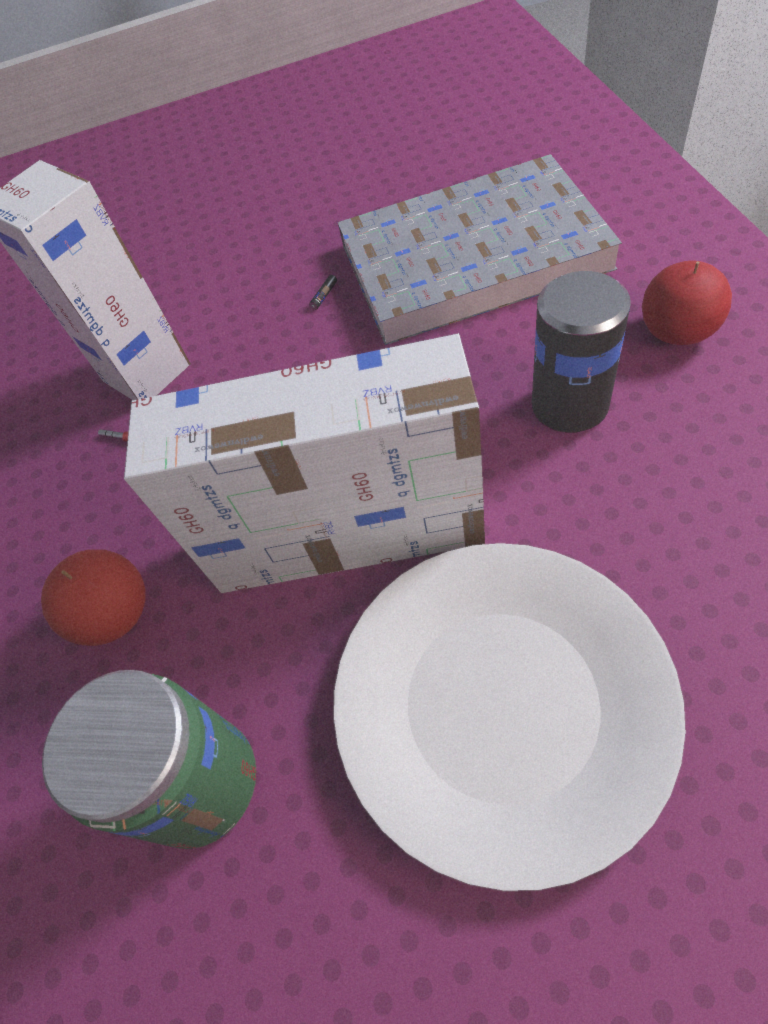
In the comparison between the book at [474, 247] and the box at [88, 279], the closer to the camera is the box.
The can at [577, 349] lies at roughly 0.49 metres from the camera.
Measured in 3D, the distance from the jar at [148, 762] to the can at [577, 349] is 0.39 metres.
